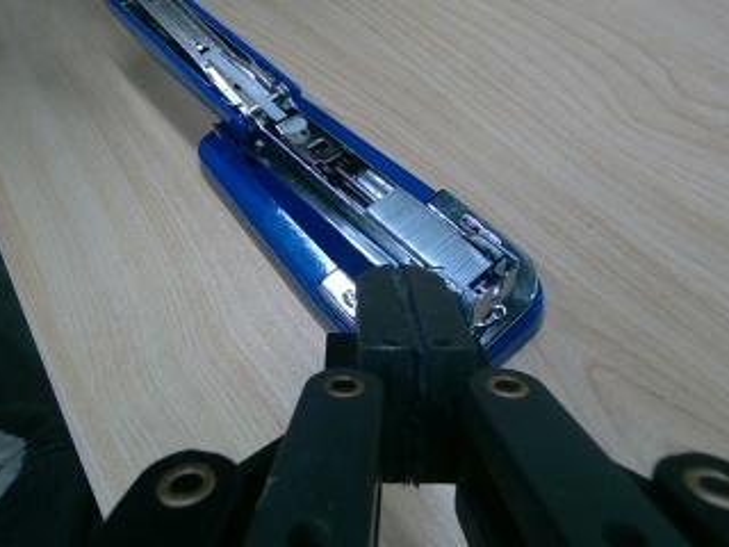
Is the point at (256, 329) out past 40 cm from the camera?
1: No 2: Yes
1

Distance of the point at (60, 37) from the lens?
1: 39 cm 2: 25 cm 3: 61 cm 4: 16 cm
2

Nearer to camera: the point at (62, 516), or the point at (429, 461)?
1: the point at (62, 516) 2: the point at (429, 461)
2

